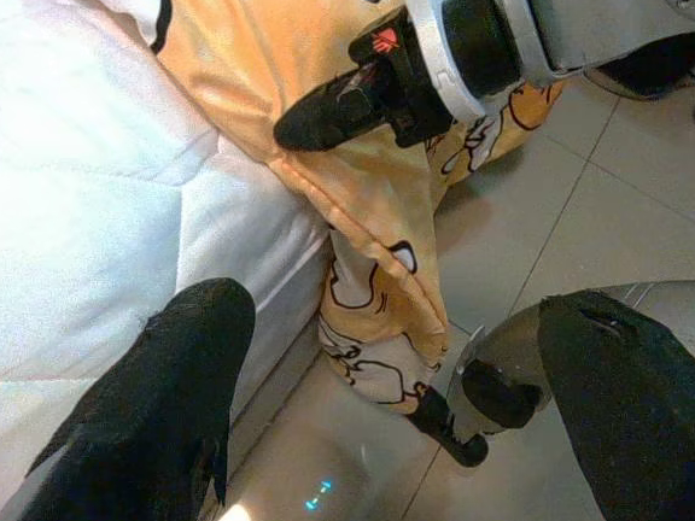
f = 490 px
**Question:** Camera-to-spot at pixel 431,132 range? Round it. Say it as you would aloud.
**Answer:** Twenty-three centimetres

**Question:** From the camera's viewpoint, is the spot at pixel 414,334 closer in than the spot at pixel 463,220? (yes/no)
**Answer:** Yes

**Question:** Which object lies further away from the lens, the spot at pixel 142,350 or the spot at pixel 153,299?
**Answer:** The spot at pixel 153,299

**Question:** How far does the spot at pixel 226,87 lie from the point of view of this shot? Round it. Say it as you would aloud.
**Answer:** Twenty-eight centimetres

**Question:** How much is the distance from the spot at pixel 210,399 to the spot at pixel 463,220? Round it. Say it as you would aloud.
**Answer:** Ninety-two centimetres

